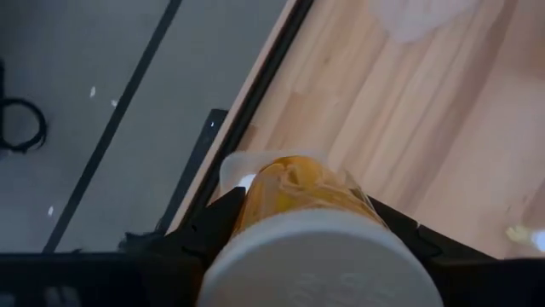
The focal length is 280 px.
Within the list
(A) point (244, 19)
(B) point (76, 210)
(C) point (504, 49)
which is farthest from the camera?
(B) point (76, 210)

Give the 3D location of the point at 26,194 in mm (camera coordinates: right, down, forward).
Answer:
(-1376, 209, 1516)

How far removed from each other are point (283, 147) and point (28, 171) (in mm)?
1777

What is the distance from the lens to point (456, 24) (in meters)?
0.383

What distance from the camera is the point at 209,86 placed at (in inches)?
53.18

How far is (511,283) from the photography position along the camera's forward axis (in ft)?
0.131

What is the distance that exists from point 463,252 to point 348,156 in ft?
1.125

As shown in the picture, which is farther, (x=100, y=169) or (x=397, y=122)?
(x=100, y=169)

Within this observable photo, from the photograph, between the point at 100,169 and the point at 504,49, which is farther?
the point at 100,169

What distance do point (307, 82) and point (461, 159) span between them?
0.779 feet

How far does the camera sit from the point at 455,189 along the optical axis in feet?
1.188

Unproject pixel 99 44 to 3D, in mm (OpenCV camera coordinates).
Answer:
(-957, -608, 1491)

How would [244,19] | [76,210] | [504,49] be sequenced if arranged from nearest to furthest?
1. [504,49]
2. [244,19]
3. [76,210]

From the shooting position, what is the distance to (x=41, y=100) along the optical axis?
5.036 feet

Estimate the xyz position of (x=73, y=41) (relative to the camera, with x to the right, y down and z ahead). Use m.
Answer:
(-1.123, -0.642, 1.526)

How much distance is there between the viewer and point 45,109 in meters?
1.524

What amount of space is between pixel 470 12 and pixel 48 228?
1.933m

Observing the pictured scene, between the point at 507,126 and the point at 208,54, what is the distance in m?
1.283

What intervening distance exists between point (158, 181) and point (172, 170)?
9.0 cm

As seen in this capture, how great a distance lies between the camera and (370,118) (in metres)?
0.395

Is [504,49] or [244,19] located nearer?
[504,49]

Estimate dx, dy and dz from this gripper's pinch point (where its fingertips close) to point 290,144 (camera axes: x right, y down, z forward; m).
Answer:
(0.014, -0.037, 0.308)

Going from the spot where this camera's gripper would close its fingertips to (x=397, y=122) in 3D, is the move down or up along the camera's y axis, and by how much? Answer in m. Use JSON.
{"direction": "up", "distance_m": 0.067}

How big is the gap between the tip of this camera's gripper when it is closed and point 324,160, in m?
0.301

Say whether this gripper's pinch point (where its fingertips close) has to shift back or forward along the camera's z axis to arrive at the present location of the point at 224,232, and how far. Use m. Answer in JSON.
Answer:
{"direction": "back", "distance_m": 0.036}

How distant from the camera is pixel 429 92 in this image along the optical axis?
0.382 m

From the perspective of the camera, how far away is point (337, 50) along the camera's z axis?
41.7 centimetres
